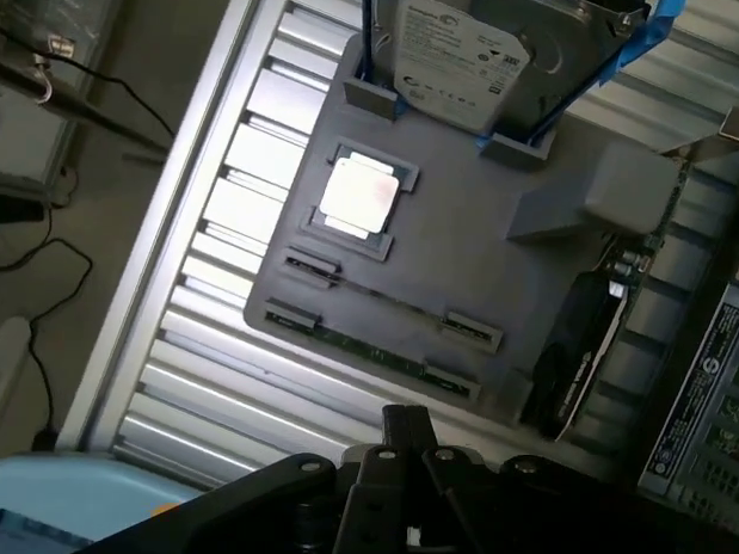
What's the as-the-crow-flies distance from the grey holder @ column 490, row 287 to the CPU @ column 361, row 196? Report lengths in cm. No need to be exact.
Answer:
I'd say 10 cm.
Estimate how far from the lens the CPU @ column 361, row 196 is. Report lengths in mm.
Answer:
Roughly 295 mm.
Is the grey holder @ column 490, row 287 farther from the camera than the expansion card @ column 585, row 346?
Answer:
yes
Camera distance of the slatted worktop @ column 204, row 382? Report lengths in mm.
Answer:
I'd estimate 323 mm.
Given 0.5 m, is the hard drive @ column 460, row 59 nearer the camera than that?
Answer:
yes
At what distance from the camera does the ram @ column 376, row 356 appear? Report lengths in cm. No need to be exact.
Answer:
Roughly 31 cm.
